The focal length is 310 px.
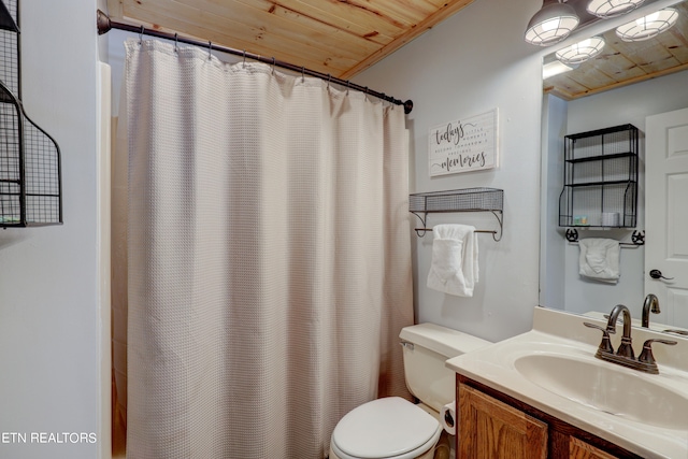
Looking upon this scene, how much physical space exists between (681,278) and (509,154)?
72 centimetres

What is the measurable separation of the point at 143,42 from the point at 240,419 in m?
1.58

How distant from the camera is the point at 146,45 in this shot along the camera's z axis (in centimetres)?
118

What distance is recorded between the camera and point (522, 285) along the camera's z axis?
1342 mm

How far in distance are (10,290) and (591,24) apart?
2046 millimetres

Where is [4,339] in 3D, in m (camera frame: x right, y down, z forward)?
(-0.90, 0.29, 0.82)

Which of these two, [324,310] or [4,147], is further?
[324,310]

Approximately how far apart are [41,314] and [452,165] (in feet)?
5.51

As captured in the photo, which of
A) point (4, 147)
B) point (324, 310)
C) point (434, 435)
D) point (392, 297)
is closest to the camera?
point (4, 147)

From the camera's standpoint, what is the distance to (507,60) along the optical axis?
1.39 meters

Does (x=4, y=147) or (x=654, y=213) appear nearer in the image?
(x=4, y=147)

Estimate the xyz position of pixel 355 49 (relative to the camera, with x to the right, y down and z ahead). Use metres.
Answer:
(0.07, -1.15, 1.99)

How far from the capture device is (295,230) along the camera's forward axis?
1.49 m

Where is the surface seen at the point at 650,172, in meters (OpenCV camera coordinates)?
(1.02, -0.19, 1.03)

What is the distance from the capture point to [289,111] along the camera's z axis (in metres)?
1.47

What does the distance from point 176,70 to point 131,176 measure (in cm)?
45

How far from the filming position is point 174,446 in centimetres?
117

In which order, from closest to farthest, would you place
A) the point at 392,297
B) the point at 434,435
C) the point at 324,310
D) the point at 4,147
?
the point at 4,147
the point at 434,435
the point at 324,310
the point at 392,297

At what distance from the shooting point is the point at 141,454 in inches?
45.4

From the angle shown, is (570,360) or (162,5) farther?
(162,5)

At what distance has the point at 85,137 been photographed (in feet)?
2.94

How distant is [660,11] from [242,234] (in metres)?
1.67

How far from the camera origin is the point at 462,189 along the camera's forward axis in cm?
156
